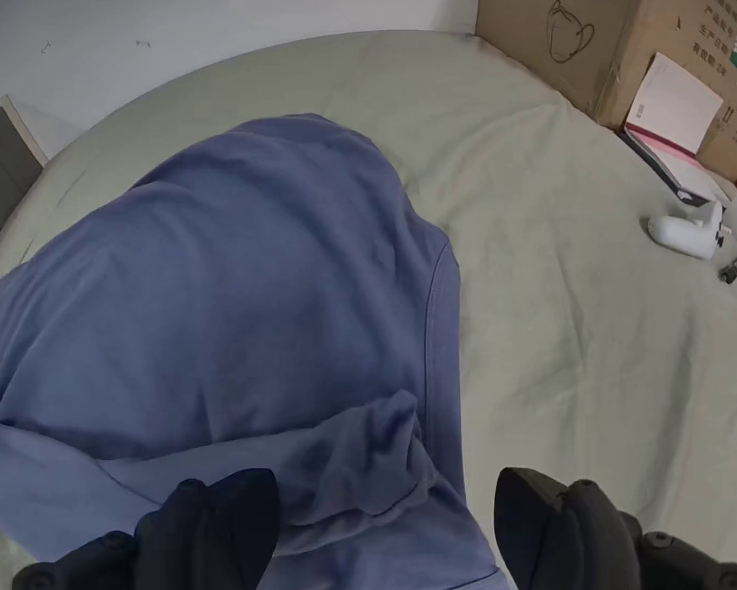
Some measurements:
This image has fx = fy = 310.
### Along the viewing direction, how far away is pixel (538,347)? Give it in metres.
approximately 0.154 metres

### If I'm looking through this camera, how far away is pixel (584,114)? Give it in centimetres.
approximately 34.2 centimetres

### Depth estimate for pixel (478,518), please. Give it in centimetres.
approximately 13.3 centimetres

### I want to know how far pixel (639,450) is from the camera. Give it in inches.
approximately 4.4 inches

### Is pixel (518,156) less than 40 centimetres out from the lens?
yes

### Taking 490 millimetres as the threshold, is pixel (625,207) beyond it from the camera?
no

